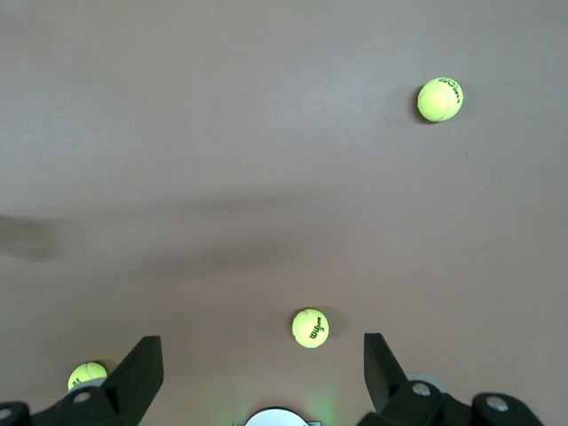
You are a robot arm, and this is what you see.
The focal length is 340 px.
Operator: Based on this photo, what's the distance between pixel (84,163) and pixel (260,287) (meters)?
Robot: approximately 0.400 meters
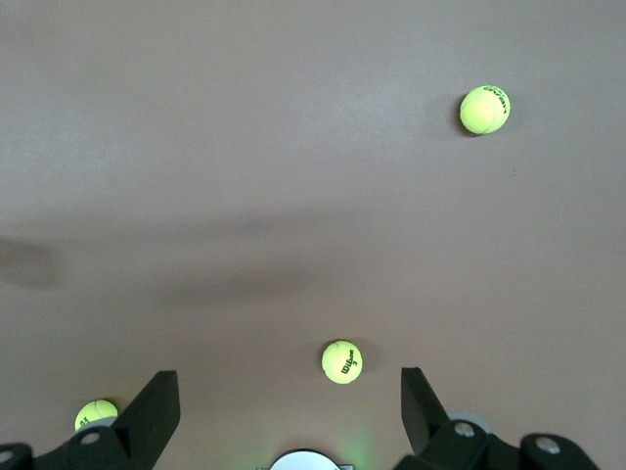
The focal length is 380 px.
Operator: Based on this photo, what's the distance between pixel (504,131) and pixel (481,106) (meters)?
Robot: approximately 0.087 meters
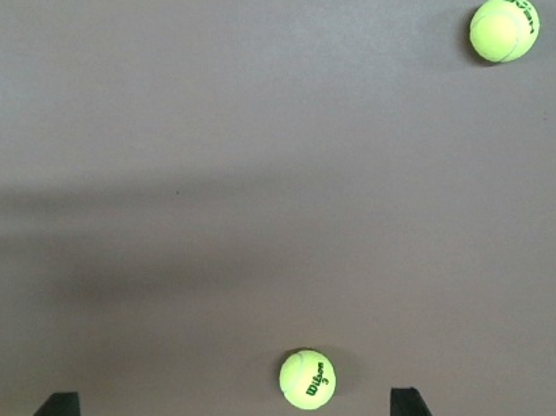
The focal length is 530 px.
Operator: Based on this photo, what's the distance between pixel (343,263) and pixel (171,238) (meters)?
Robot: approximately 0.212 meters
